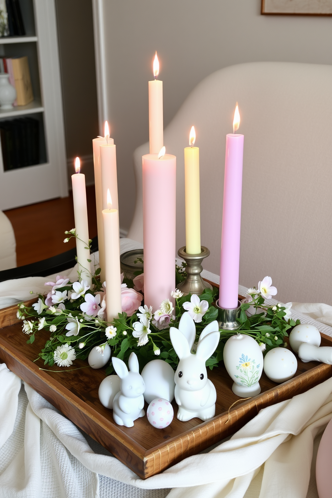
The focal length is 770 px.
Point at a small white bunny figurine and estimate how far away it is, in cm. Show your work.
Pixel: (193, 369)
Edges: (187, 313), (195, 416)
Apparent size = sqrt((195 - 187)^2 + (416 - 313)^2) = 103 px
True size ≈ 11.9 cm
Distance from the camera = focal length * true size / apparent size = 770 * 11.9 / 103 = 89.0 cm
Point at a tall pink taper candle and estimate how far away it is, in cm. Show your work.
Pixel: (231, 219)
Edges: (228, 309), (236, 107)
Apparent size = sqrt((236 - 228)^2 + (309 - 107)^2) = 202 px
True size ≈ 24.5 cm
Distance from the camera = focal length * true size / apparent size = 770 * 24.5 / 202 = 93.4 cm
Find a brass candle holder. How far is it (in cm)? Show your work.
Pixel: (193, 272)
Edges: (193, 293), (202, 245)
Apparent size = sqrt((202 - 193)^2 + (293 - 245)^2) = 49 px
True size ≈ 6.7 cm
Distance from the camera = focal length * true size / apparent size = 770 * 6.7 / 49 = 105.3 cm
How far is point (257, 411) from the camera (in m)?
0.917
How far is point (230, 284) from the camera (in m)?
0.975
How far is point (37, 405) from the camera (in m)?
0.989
